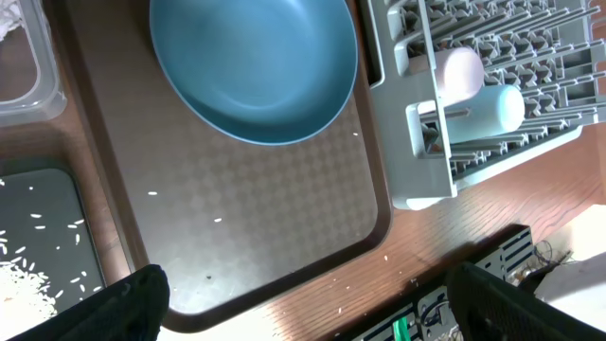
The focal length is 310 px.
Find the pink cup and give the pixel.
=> [458, 70]
